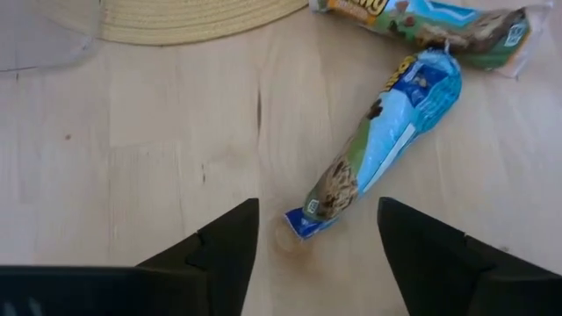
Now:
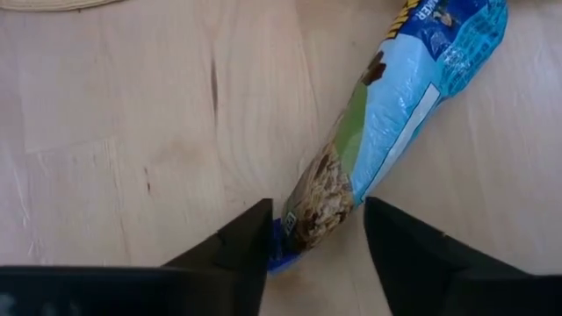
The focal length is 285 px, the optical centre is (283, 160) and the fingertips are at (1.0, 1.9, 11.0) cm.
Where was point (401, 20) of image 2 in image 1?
[394, 80]
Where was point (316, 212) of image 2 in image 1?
[334, 197]
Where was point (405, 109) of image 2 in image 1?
[393, 137]
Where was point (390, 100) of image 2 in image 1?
[384, 130]
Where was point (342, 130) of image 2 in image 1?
[352, 146]
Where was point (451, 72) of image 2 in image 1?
[424, 116]
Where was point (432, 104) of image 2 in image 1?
[410, 135]
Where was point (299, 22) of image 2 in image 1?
[323, 71]
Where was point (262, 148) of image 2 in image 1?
[291, 156]
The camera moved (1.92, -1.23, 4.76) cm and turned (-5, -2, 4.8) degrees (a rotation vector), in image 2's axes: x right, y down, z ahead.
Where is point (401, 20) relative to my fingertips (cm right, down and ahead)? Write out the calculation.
Same point in image 1: (394, 80)
Lens distortion: small
Without the rotation = (394, 80) rotated by (5, 2, -4.8) degrees = (401, 41)
Parallax in y = 41 − 20 = 21 px
Pixels from centre = 41 − 160 = -119 px
Depth = (focal length × move down − pixels from centre × move ahead) ÷ parallax = (285 × (-1.23) − (-119) × 4.76) ÷ 21 = (-350.55 − (-566.44)) ÷ 21 = 215.89 ÷ 21 = 10.3 cm
Right of the camera = (x − centre x) × depth ÷ focal length = (401 − 283) × 10.3 ÷ 285 = 4.3 cm
Down from the camera = (y − centre y) × depth ÷ focal length = (20 − 160) × 10.3 ÷ 285 = -5.1 cm
Offset = (right, down, depth) − fingertips = (4.3, -5.1, 10.3) − (1.0, 1.9, 11.0) = (3.3, -7.0, -0.7) cm
Between the fingers? no
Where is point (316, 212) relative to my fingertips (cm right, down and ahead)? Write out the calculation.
Same point in image 1: (334, 197)
Lens distortion: small
Without the rotation = (334, 197) rotated by (5, 2, -4.8) degrees = (346, 167)
Parallax in y = 167 − 212 = -45 px
Pixels from centre = 167 − 160 = 7 px
Depth = (focal length × move down − pixels from centre × move ahead) ÷ parallax = (285 × (-1.23) − 7 × 4.76) ÷ (-45) = (-350.55 − 33.32) ÷ (-45) = -383.87 ÷ (-45) = 8.5 cm
Right of the camera = (x − centre x) × depth ÷ focal length = (316 − 283) × 8.5 ÷ 285 = 1.0 cm
Down from the camera = (y − centre y) × depth ÷ focal length = (212 − 160) × 8.5 ÷ 285 = 1.6 cm
Offset = (right, down, depth) − fingertips = (1.0, 1.6, 8.5) − (1.0, 1.9, 11.0) = (0.0, -0.3, -2.5) cm
Between the fingers? maybe
